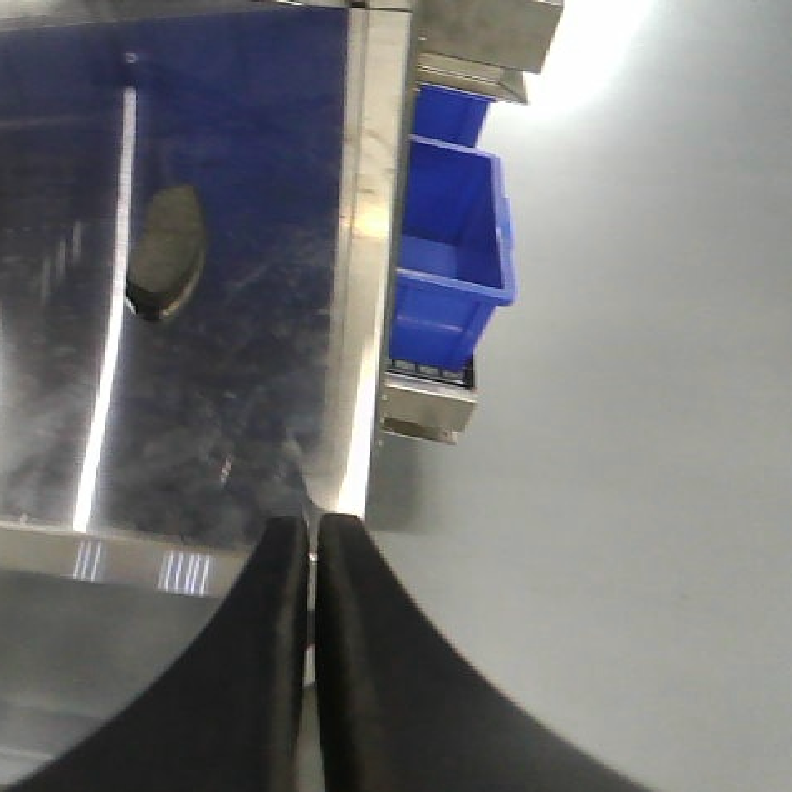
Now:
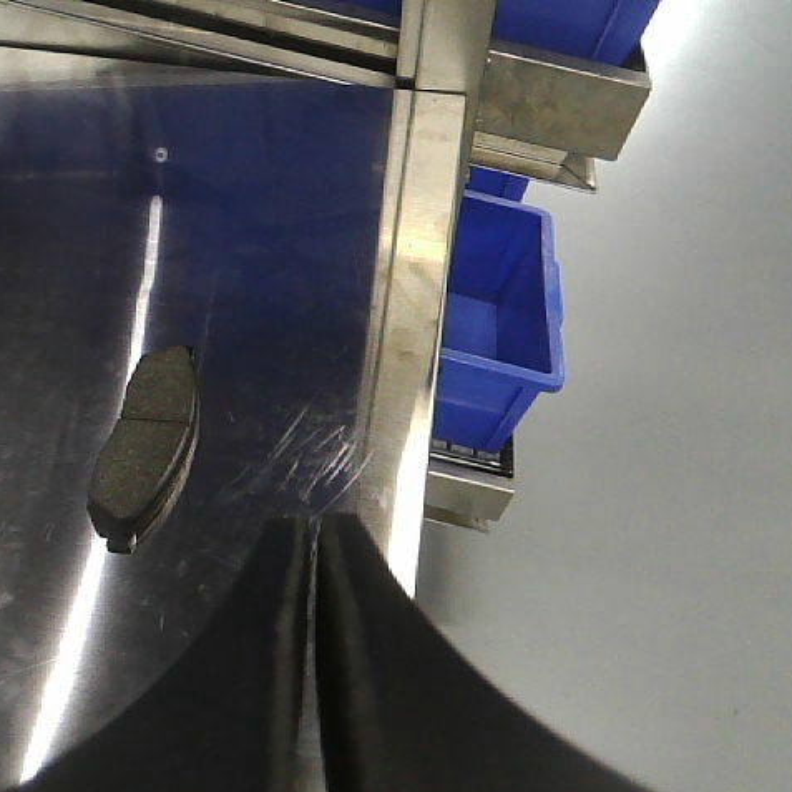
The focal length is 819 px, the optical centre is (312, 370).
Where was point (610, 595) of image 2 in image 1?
[567, 501]
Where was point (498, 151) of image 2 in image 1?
[442, 72]
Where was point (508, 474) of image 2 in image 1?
[470, 388]
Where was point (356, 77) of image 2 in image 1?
[314, 1]
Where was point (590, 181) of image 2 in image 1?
[525, 97]
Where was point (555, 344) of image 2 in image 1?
[506, 265]
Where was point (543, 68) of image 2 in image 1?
out of view
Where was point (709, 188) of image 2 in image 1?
[648, 147]
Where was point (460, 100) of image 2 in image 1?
[406, 15]
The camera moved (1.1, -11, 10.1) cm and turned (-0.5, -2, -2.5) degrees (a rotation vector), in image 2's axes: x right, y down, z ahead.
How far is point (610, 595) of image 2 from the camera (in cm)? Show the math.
Match in image 1: (567, 501)
Lens distortion: small
Without the rotation = (567, 501) rotated by (0.5, 2, 2.5) degrees = (592, 507)
Disparity in y = 507 - 595 = -88 px
Pixels from centre = 507 - 370 = 137 px
Depth = (focal length * move down - pixels from centre * move ahead) / disparity = (819 * (-11) - 137 * 10.1) / (-88) = (-9009 - 1383.7) / (-88) = -10392.7 / (-88) = 118.1 cm
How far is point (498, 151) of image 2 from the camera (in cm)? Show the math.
Match in image 1: (442, 72)
Lens distortion: small
Without the rotation = (442, 72) rotated by (0.5, 2, 2.5) degrees = (485, 69)
Disparity in y = 69 - 151 = -82 px
Pixels from centre = 69 - 370 = -301 px
Depth = (focal length * move down - pixels from centre * move ahead) / disparity = (819 * (-11) - (-301) * 10.1) / (-82) = (-9009 - (-3040.1)) / (-82) = -5968.9 / (-82) = 72.8 cm
